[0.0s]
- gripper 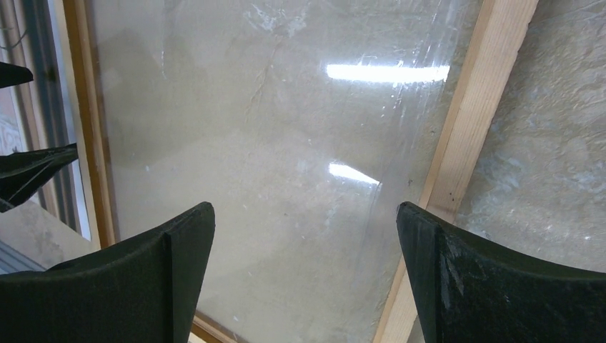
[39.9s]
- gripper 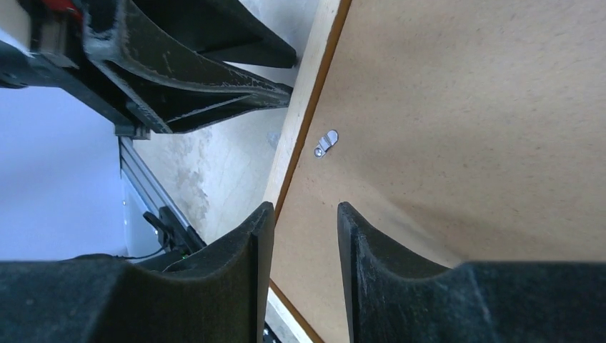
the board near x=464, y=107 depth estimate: 0.136 meters
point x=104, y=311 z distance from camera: 0.031 meters
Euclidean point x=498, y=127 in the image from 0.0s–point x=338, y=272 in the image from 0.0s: 0.137 meters
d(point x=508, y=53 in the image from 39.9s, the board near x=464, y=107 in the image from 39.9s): 0.025 meters
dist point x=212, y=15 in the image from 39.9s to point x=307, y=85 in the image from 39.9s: 0.065 meters
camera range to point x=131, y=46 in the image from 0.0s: 0.252 meters
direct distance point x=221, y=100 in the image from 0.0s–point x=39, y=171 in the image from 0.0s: 0.199 meters
